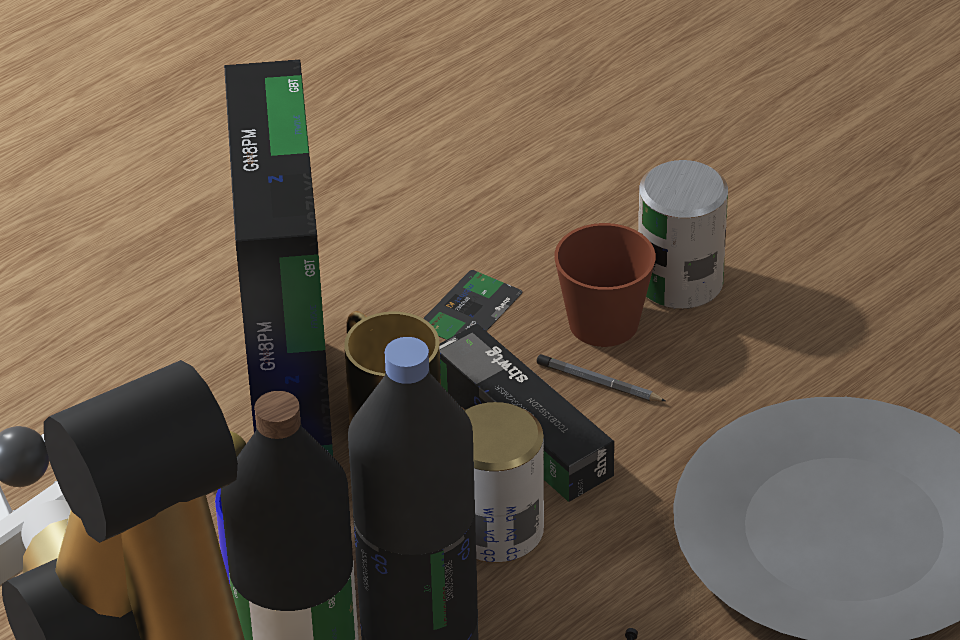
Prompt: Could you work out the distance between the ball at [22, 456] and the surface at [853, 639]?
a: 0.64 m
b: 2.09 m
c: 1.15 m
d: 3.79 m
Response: a

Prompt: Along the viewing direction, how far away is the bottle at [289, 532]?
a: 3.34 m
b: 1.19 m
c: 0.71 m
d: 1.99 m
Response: d

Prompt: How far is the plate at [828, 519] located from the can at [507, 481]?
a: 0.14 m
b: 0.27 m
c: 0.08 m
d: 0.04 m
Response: b

